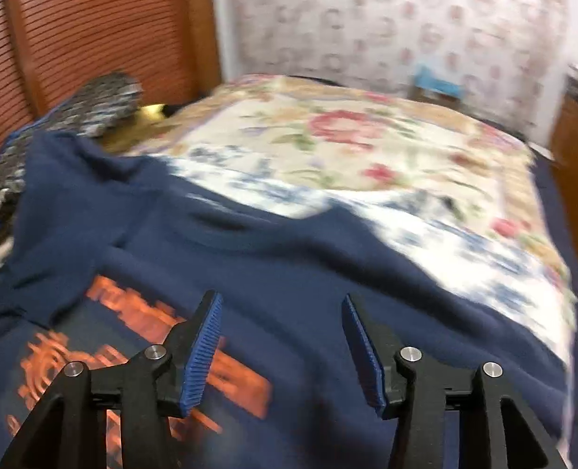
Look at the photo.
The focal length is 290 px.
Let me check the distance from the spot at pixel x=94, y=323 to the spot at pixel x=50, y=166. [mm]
Approximately 176 mm.
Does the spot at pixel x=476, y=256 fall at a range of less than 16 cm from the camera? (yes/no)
No
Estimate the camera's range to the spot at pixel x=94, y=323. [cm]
16.9 cm from the camera.
